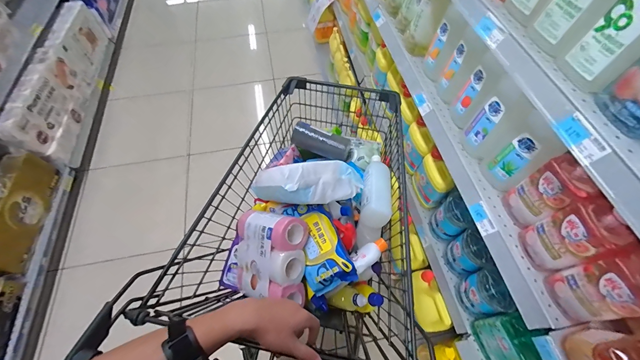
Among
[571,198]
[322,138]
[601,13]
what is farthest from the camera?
[322,138]

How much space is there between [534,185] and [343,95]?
1.984 ft

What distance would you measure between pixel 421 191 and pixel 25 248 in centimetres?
178.5

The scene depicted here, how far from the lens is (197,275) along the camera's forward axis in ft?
2.181

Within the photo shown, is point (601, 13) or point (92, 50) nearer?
point (601, 13)

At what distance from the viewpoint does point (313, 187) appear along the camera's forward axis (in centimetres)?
62.9

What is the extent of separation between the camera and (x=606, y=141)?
1.362 ft

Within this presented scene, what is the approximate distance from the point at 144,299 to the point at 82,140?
6.405 feet

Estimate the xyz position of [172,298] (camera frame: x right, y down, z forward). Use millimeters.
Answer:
(-318, 255, 599)

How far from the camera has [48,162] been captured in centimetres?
148.7

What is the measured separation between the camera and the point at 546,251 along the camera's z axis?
572 millimetres

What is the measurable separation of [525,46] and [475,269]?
0.603 metres

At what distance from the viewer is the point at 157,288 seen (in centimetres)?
52.2

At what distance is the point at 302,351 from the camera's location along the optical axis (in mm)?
400

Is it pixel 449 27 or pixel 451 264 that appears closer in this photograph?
pixel 449 27

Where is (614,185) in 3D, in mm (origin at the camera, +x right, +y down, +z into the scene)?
(435, 7, 410)

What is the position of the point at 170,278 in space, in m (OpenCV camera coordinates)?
(-0.295, 0.194, 0.547)

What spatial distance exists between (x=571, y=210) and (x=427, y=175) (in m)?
0.455

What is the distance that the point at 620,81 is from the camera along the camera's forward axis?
403mm

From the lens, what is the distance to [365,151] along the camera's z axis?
37.67 inches

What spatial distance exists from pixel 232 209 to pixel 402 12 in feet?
2.873

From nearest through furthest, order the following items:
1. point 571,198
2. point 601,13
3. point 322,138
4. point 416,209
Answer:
point 601,13
point 571,198
point 322,138
point 416,209

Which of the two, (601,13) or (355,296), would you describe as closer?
(601,13)
